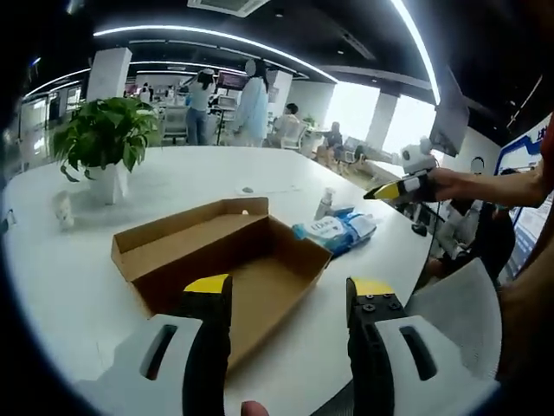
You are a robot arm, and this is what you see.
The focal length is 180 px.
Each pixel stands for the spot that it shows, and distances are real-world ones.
The vector from the point at [309, 95] to the point at [174, 275] has a length of 6.90 meters.
The camera sees the point at [161, 91] at a depth of 4.11 meters.
Seen from the camera, of the point at [174, 275] and the point at [309, 95] the further one is the point at [309, 95].
The range from the camera to the point at [353, 146] is 4.52 meters.
Along the optical axis, the point at [348, 152] is offset behind the point at [153, 188] by 3.79 meters.
Seen from the camera, the point at [330, 301] lies at a depth of 0.32 meters.
The vector from the point at [161, 91] to the point at [348, 152] has a length of 6.04 meters.
